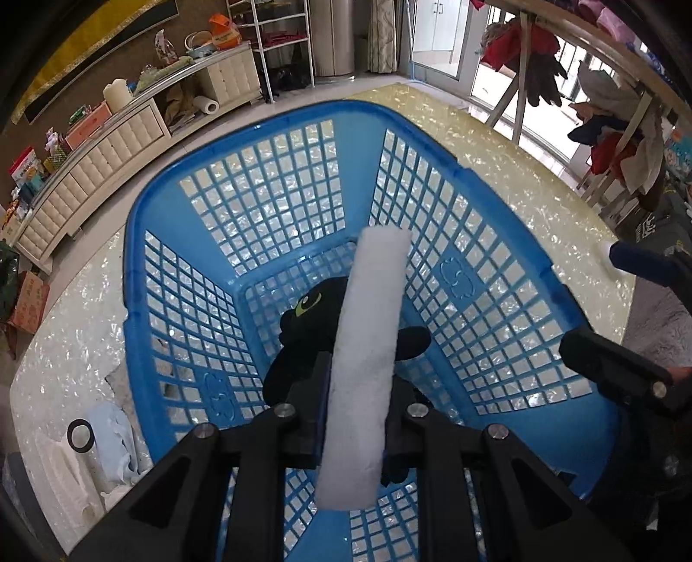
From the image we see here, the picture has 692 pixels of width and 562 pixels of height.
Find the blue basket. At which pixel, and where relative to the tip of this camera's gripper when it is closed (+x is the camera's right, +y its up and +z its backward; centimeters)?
(143, 241), offset (-10.9, 6.0, 2.4)

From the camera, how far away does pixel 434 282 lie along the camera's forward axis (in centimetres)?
16.7

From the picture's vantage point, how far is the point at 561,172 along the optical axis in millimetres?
989

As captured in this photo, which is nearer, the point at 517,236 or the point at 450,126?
the point at 517,236

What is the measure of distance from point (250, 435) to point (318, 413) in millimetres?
23

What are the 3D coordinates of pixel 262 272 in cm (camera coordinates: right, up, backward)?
(-7.5, 1.5, -21.9)

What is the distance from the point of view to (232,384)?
13.8 cm

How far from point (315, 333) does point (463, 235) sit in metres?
0.101

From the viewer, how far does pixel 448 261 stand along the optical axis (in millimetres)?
147

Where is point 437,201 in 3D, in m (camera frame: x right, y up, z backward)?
(0.047, 0.047, -0.131)

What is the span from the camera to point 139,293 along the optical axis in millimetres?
89

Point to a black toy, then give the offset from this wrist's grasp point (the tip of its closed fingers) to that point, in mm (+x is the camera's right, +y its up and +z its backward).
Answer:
(307, 329), offset (-26, 11, -28)

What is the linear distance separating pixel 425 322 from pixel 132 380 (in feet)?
0.607

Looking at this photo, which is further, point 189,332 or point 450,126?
point 450,126

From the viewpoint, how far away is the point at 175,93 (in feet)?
3.014

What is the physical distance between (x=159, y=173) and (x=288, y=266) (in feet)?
0.442

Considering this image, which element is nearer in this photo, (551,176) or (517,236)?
(517,236)

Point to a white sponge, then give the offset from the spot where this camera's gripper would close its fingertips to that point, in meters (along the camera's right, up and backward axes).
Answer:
[363, 368], offset (0.005, 0.009, 0.048)

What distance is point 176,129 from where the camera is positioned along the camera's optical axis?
38.85 inches

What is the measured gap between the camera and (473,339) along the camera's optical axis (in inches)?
6.00
